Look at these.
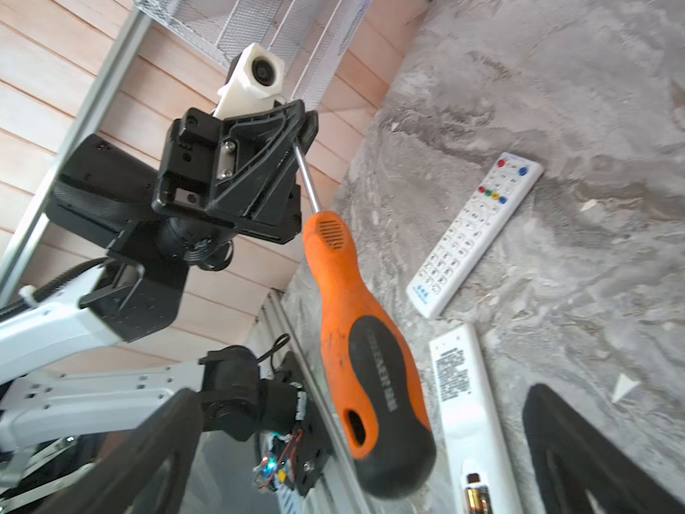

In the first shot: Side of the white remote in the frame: right.
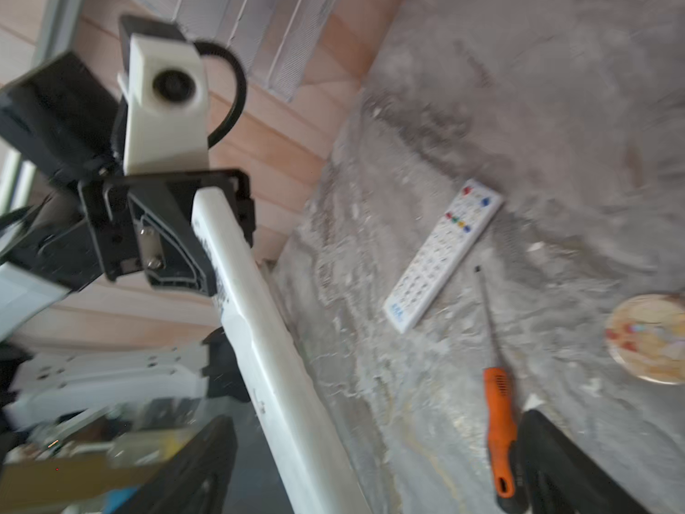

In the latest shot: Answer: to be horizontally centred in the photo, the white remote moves left.
